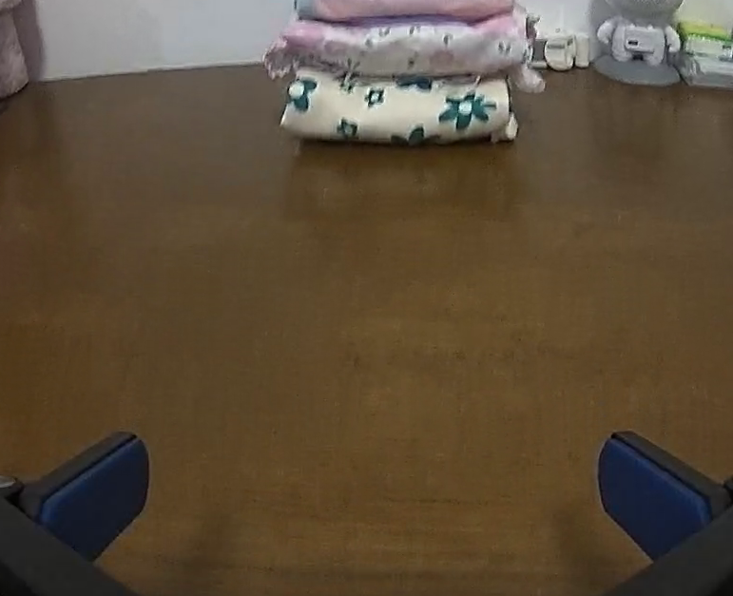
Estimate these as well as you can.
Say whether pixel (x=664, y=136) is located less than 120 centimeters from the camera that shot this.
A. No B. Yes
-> B.
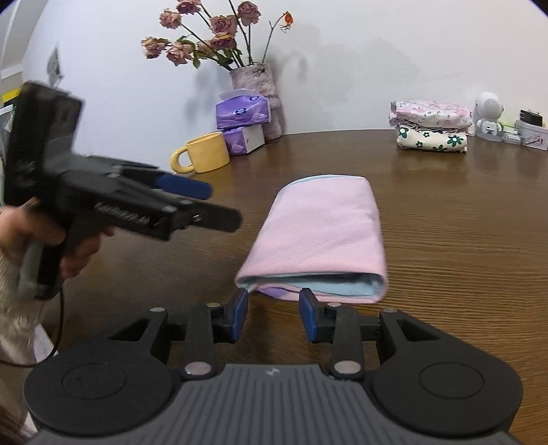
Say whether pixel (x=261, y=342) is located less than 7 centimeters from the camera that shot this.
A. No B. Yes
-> A.
